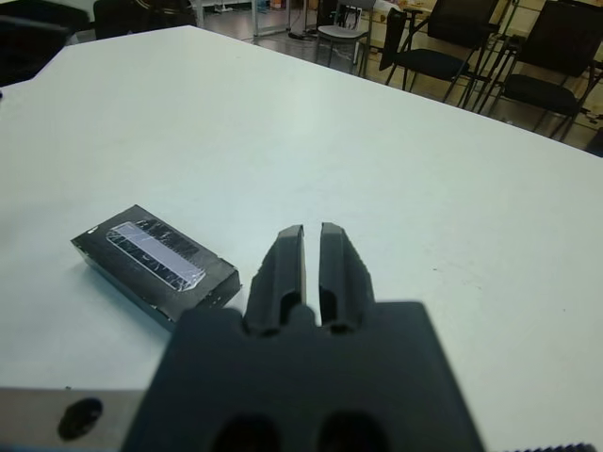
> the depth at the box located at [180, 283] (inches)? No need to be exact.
Approximately 7 inches.
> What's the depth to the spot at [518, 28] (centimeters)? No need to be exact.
Approximately 184 centimeters.
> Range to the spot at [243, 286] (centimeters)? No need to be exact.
Approximately 22 centimeters.
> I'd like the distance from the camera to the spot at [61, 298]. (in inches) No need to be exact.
Approximately 8 inches.
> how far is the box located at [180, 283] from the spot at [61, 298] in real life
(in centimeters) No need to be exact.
Approximately 9 centimeters.
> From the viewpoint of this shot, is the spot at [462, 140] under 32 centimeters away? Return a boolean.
False
